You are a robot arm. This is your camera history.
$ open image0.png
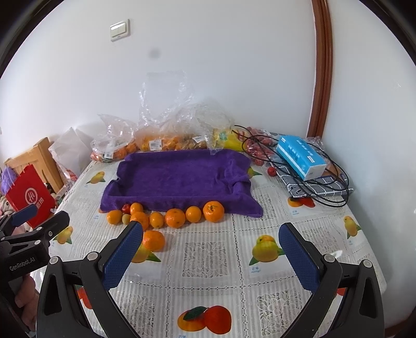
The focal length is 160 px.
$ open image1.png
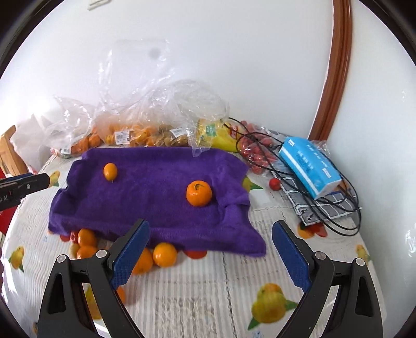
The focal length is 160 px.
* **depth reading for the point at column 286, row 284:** 182 mm.
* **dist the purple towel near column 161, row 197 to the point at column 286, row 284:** 257 mm.
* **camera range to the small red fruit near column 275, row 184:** 323 mm.
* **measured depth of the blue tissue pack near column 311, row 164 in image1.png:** 299 mm.
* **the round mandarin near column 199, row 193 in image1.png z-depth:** 256 mm.
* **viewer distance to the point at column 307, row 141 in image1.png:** 357 mm.
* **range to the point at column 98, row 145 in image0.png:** 474 mm.
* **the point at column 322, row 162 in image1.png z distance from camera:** 303 mm.
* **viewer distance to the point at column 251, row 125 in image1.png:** 458 mm.
